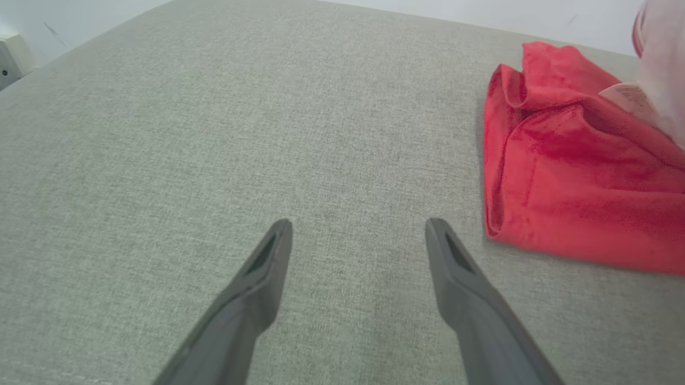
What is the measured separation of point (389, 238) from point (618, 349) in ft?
0.383

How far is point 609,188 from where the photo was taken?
17.1 centimetres

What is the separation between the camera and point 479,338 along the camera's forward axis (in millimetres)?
67

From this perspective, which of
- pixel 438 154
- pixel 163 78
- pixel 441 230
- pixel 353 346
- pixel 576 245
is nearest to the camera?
pixel 441 230

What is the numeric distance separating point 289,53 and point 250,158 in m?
0.131

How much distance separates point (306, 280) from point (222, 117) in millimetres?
127

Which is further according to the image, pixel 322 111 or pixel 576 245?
pixel 322 111

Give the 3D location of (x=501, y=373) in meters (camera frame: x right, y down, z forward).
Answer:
(0.031, 0.035, 0.059)

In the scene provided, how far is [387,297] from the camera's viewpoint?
5.81 inches

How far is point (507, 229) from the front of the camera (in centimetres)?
15.9

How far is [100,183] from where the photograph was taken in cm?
18.2

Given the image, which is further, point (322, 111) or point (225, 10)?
point (225, 10)

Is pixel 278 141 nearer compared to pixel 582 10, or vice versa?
pixel 278 141

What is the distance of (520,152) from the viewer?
0.184 m

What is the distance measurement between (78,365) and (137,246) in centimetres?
5.6

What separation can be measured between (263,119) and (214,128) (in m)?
0.031

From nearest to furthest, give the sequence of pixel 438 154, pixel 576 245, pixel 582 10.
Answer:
pixel 576 245
pixel 438 154
pixel 582 10

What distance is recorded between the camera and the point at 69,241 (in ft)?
0.526

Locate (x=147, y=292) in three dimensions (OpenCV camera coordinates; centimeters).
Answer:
(-8.9, 4.5, 14.8)

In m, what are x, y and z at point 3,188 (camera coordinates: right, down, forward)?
(-0.186, -0.002, 0.179)

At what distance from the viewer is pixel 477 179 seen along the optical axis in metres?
0.192

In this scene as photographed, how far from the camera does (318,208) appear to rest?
0.576 ft

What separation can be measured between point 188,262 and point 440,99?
0.198m
